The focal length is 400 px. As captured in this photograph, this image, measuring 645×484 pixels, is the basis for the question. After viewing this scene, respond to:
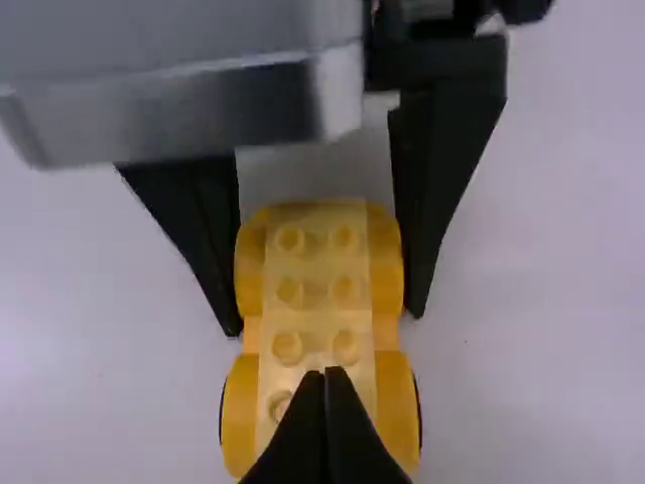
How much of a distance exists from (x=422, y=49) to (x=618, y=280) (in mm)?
124

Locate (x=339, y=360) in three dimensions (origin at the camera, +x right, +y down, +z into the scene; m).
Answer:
(0.004, 0.031, 0.107)

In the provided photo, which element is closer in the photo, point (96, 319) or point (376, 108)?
point (96, 319)

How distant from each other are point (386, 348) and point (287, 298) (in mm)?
33

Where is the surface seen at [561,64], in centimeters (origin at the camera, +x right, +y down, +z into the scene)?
(11.8, -9.0, 19.3)

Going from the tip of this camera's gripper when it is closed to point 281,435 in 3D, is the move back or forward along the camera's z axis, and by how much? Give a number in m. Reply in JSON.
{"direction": "back", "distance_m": 0.032}

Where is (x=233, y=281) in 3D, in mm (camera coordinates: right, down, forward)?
(-30, 11, 129)

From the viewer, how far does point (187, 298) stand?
157mm

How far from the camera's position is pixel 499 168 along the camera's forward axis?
0.566 feet

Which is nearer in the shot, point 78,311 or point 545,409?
point 545,409

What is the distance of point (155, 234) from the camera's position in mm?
169

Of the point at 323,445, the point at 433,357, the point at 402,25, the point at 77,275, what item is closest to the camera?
the point at 323,445

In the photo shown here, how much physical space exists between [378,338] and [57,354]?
12.5 cm

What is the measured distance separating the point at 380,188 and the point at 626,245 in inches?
3.95

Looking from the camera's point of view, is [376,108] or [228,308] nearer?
[228,308]

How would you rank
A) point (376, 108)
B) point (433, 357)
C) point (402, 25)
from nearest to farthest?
point (402, 25), point (433, 357), point (376, 108)

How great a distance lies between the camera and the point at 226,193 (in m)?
0.12

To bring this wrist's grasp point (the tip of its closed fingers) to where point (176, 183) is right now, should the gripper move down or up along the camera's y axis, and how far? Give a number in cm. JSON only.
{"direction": "up", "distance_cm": 5.2}

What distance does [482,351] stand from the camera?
5.64 inches

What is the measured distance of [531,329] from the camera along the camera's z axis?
0.476 ft

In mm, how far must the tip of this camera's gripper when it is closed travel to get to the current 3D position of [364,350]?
19

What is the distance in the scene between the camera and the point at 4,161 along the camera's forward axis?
7.46 inches

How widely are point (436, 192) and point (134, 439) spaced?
132mm

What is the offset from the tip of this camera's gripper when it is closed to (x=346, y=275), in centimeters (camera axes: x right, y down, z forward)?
(0.6, -2.6, 2.2)

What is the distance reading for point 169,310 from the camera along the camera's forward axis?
0.16 metres

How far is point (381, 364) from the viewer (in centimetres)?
11.3
